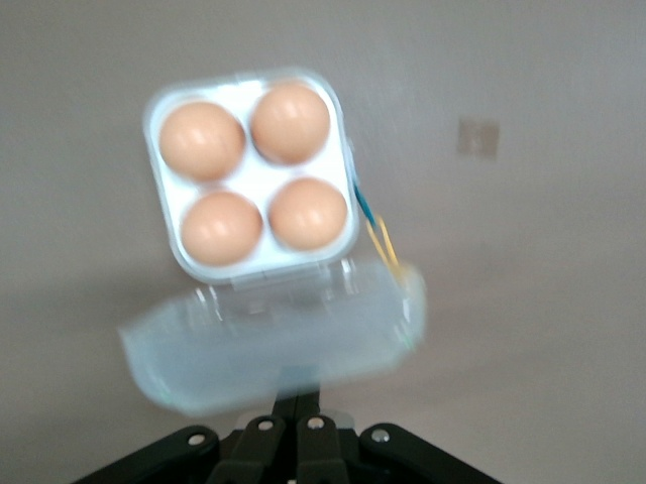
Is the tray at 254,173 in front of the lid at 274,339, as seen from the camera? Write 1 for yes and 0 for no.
0
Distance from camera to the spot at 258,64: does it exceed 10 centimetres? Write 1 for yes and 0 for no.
1
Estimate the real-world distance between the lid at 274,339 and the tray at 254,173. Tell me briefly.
They're about 9 centimetres apart.
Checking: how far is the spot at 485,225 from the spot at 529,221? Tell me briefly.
Approximately 3 centimetres.
